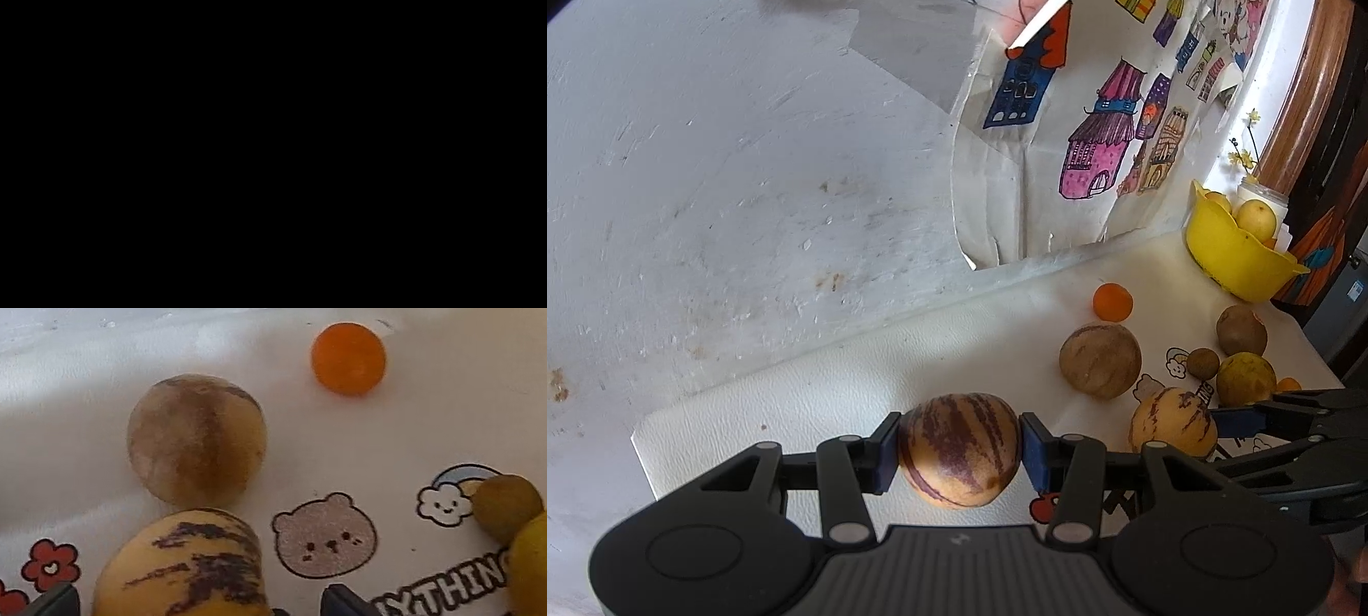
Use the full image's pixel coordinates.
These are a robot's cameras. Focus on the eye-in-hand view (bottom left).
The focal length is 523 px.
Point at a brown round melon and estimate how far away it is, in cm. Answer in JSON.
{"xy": [197, 439], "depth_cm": 16.7}
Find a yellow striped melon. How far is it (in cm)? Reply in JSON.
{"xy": [187, 606], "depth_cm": 12.2}
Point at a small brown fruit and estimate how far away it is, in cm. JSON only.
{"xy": [508, 506], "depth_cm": 16.8}
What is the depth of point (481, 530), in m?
0.183
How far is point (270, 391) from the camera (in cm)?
22.9
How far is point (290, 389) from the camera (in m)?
0.229
